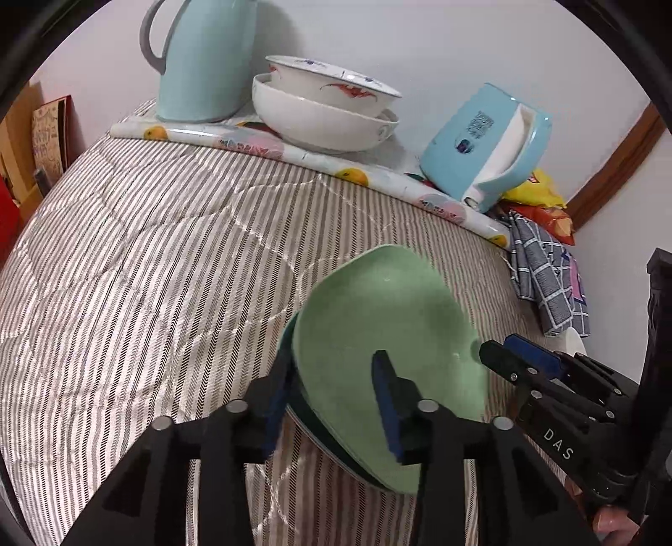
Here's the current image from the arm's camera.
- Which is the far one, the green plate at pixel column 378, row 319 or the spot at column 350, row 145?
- The spot at column 350, row 145.
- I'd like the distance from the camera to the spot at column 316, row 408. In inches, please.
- Approx. 4.4 in.
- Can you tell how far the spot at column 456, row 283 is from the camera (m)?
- Approx. 0.263 m.
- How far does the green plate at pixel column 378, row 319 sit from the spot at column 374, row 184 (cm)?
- Approx. 17.3 cm.
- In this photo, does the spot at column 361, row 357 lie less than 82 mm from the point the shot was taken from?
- Nope.
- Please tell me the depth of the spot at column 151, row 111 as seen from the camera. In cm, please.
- Approx. 24.0 cm.
